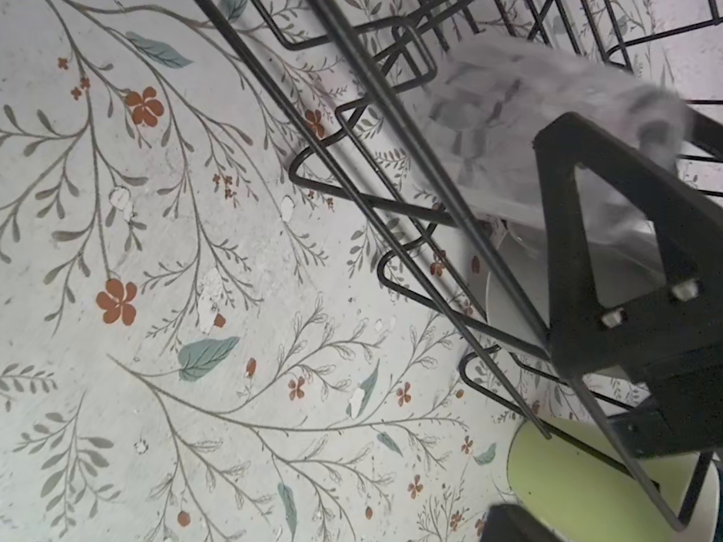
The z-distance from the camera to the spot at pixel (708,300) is 16cm.
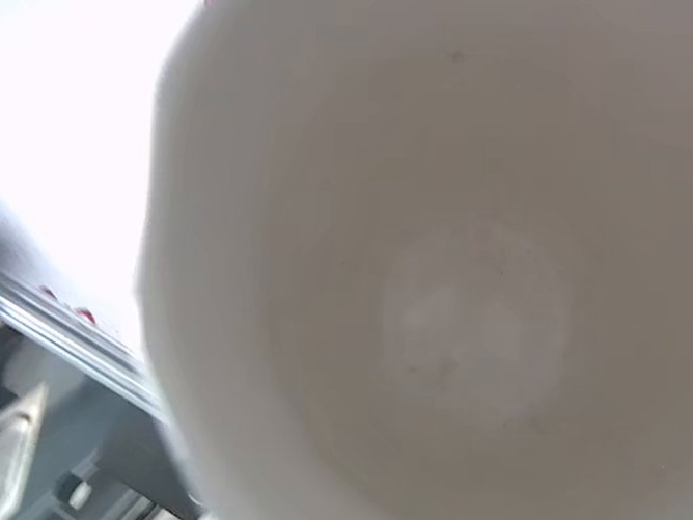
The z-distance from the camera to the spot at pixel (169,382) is 7cm.
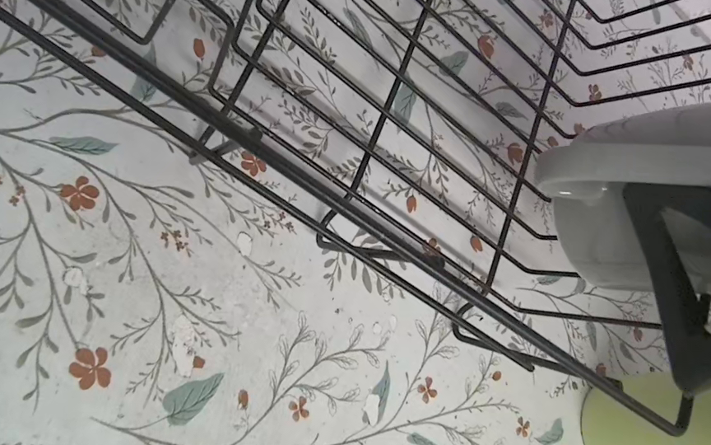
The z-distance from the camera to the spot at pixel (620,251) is 26cm.
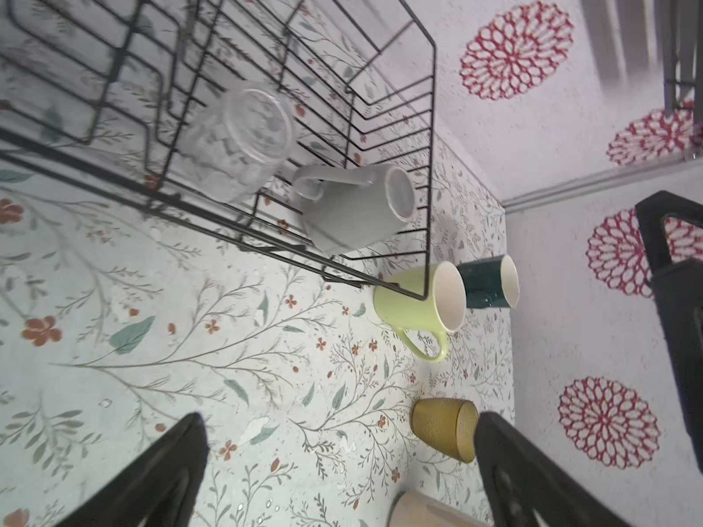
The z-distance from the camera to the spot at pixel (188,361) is 25cm.
